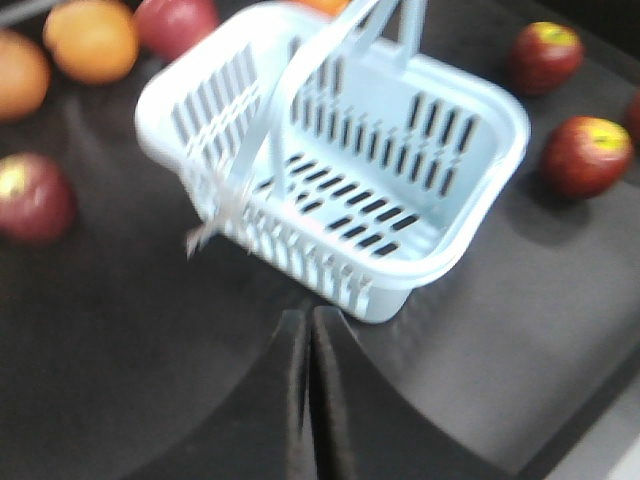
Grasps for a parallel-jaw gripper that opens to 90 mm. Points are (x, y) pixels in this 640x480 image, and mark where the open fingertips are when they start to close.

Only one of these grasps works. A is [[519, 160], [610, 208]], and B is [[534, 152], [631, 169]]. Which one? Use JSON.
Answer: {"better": "B", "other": "misses"}

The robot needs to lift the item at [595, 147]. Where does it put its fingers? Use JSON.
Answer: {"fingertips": [[538, 136], [626, 183]]}

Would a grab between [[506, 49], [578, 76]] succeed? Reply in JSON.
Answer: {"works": true}

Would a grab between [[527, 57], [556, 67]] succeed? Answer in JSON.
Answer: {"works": false, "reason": "too_narrow"}

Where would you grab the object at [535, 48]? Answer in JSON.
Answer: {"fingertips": [[503, 49], [582, 76]]}

